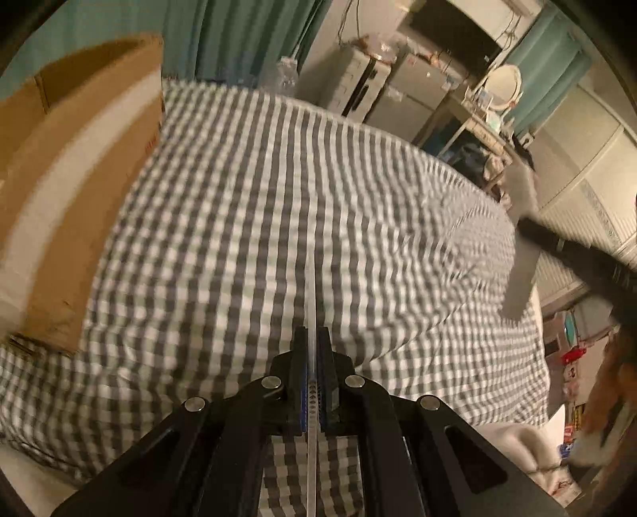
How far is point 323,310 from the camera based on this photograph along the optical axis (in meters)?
0.22

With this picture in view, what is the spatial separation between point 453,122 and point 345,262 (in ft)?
6.10

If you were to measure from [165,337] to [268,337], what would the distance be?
0.276 feet

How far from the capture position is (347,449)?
16.3cm

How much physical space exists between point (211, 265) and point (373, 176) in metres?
0.26

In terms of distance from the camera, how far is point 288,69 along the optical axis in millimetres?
1024

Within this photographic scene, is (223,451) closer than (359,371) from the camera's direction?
Yes

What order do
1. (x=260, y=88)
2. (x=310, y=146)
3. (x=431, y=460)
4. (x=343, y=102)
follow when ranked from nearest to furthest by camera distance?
(x=431, y=460)
(x=310, y=146)
(x=260, y=88)
(x=343, y=102)

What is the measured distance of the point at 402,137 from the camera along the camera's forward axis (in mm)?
1482

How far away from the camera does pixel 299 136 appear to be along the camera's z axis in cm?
32.1

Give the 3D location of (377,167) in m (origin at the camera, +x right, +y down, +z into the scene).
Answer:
(0.105, -0.161, 0.342)

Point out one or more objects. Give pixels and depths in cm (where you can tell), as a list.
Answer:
- tube (522, 263)
- checked bedsheet (239, 191): 24.8 cm
- open cardboard box (80, 179)

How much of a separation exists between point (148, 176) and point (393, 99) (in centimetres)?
157.6

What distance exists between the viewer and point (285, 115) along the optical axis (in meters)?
0.32

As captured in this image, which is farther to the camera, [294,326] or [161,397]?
[294,326]

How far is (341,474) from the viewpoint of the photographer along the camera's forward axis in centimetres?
14.8

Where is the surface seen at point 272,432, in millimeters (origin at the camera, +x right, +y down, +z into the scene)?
(-12, 51, 66)

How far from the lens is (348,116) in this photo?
136.5 cm
